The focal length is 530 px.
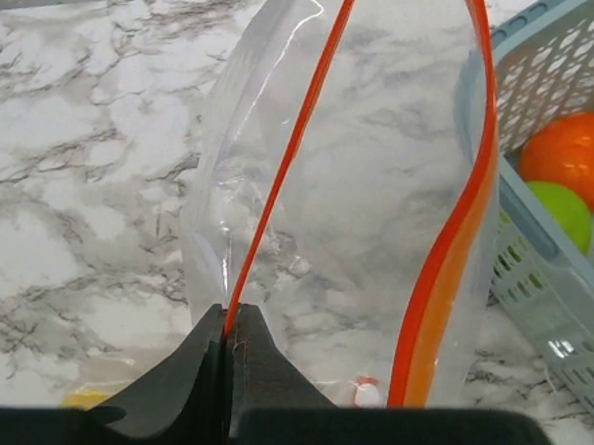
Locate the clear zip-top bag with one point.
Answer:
[360, 190]

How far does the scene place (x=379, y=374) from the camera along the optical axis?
41.7 cm

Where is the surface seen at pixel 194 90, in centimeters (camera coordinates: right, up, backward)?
(-10.2, 13.0, -52.1)

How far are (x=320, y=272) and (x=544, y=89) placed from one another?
0.706 ft

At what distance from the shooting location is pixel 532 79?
1.195 feet

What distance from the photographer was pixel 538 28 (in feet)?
1.03

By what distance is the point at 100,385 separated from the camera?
42.4 cm

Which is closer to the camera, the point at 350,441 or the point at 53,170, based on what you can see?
the point at 350,441

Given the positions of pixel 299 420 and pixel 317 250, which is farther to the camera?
pixel 317 250

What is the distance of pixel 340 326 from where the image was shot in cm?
43.2

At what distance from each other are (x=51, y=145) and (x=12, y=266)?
0.413 feet

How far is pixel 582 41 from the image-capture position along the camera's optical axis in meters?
0.36

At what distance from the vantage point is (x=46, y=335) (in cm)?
44.1

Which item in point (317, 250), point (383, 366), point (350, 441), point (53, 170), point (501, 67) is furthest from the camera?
point (53, 170)

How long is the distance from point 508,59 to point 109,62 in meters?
0.39

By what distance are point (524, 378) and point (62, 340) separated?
1.247 feet

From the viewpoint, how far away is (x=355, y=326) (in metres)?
0.43

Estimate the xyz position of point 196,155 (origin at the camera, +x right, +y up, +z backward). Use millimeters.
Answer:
(-95, 63, -495)
